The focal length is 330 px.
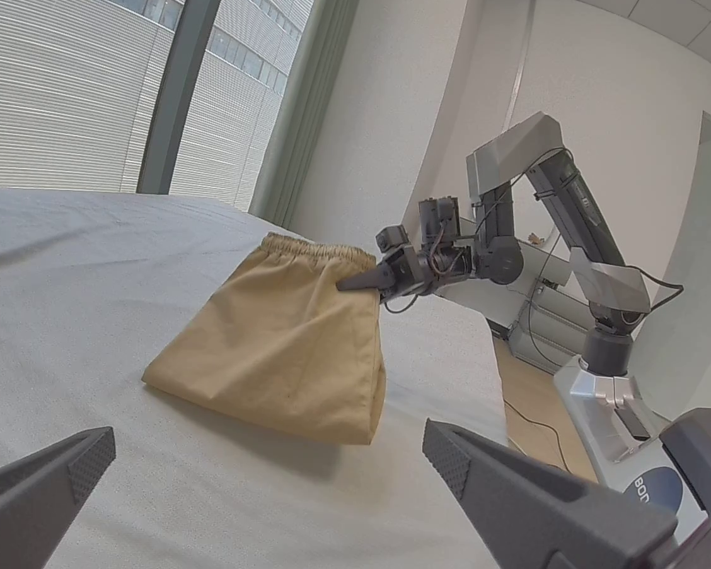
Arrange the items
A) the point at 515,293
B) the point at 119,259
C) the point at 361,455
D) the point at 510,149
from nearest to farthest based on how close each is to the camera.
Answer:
the point at 361,455 → the point at 510,149 → the point at 119,259 → the point at 515,293

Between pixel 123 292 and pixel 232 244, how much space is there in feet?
1.669

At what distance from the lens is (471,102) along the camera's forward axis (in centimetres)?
254.7

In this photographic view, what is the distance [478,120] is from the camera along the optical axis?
2566mm

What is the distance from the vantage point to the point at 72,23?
2.189 feet

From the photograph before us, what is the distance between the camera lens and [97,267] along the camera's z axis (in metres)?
0.468

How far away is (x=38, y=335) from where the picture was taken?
266 mm

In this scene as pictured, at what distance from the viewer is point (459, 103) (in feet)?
8.219

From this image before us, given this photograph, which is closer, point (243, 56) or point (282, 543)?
point (282, 543)

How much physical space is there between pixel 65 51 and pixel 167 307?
3.826 ft

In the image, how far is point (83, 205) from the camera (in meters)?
0.746

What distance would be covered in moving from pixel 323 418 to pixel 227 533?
0.446 ft

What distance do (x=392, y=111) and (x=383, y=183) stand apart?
48.6 cm

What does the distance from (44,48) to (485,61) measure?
305.8 centimetres

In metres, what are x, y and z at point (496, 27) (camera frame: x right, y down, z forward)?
(1.371, -2.156, 2.377)

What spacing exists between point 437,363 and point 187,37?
1.620 meters

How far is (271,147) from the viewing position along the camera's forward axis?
1842 mm

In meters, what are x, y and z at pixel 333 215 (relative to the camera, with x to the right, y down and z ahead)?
(-0.144, -0.474, 2.239)

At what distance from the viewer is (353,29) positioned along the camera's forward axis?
1966 millimetres

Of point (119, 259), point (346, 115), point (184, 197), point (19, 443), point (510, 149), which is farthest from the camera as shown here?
point (346, 115)

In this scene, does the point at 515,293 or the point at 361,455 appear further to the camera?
the point at 515,293

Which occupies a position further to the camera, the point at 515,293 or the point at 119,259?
the point at 515,293

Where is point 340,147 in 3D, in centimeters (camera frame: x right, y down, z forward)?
(-7.6, -93.2, 214.9)
